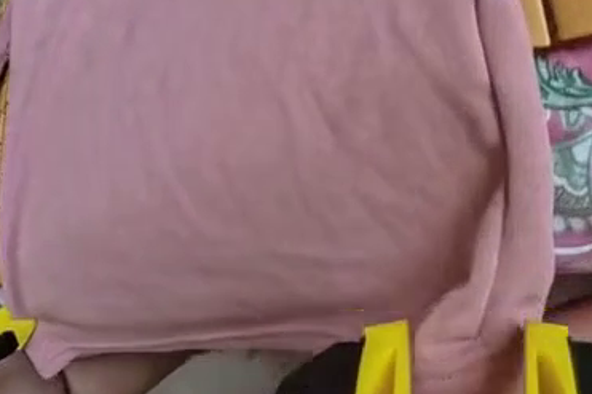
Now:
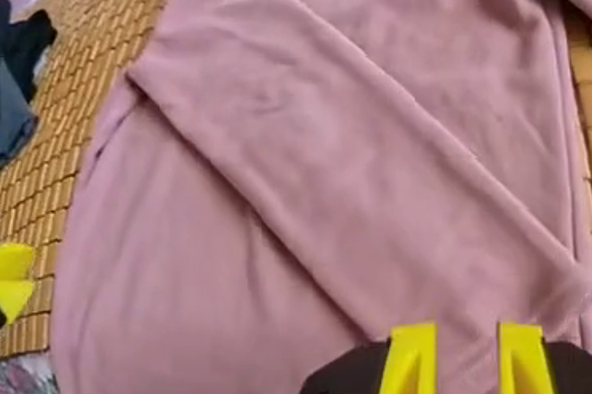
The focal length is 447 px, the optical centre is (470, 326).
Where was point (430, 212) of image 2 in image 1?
out of view
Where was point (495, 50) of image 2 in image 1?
out of view
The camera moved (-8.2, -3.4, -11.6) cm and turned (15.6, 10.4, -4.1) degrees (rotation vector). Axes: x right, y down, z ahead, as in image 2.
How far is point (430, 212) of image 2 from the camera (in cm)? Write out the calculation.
Same point in image 1: out of view, so can't triangulate
Depth ≈ 29.1 cm
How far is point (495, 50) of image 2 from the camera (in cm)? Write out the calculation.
Same point in image 1: out of view, so can't triangulate
Depth ≈ 30.9 cm
